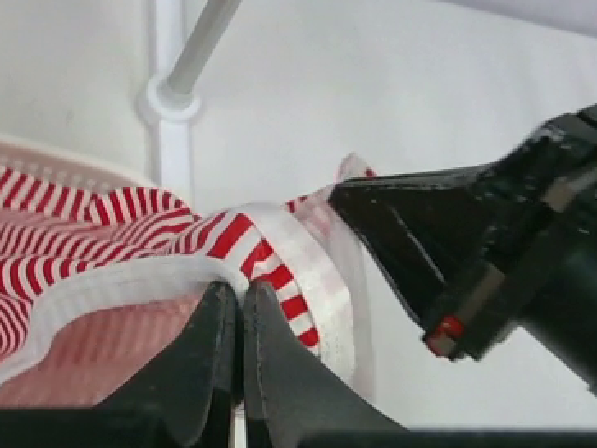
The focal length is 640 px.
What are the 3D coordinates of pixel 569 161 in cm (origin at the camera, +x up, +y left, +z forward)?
(2.0, -8.6, 21.3)

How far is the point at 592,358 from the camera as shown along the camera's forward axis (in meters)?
0.224

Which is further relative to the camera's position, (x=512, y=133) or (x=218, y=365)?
(x=512, y=133)

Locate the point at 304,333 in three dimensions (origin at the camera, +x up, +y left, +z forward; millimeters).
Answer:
(-26, -1, 154)

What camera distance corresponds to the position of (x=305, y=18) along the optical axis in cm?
75.0

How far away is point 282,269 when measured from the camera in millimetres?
154

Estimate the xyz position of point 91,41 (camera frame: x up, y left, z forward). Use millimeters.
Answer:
(184, 210, 627)

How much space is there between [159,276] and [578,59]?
2.952ft

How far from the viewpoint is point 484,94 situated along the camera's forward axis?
0.819 m

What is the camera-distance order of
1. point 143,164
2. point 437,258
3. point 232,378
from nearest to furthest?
point 232,378, point 437,258, point 143,164

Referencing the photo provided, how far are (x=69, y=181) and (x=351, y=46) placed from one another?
0.402 meters

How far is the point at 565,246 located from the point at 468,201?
4.7 centimetres

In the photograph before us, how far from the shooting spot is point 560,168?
0.709ft

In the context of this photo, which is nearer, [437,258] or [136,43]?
[437,258]

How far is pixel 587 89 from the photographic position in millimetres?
903

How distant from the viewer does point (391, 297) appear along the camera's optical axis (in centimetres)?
65.3

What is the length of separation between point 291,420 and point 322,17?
739 millimetres

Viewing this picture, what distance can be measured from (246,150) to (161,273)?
50.0cm

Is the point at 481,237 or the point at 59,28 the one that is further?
the point at 59,28

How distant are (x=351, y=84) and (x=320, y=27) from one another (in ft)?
0.266

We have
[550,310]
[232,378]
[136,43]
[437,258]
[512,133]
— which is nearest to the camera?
[232,378]

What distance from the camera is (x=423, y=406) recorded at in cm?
62.4

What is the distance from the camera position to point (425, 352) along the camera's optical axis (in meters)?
0.647
